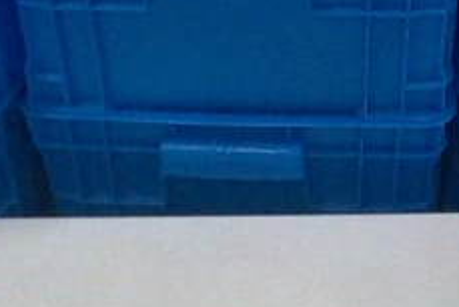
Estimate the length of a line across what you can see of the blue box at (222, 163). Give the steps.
Physical size ≈ 29.2 cm
Opposite edges: (44, 162), (437, 166)
Size in the image = √((437 - 44)² + (166 - 162)²) = 393 px
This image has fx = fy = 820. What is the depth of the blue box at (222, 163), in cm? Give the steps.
Distance = focal length · physical size / size in the image = 820 · 29.2 / 393 = 60.9 cm
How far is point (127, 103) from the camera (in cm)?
57.9
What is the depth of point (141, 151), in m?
0.593
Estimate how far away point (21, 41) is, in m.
0.579
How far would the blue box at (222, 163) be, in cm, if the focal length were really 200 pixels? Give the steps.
Distance = focal length · physical size / size in the image = 200 · 29.2 / 393 = 14.9 cm
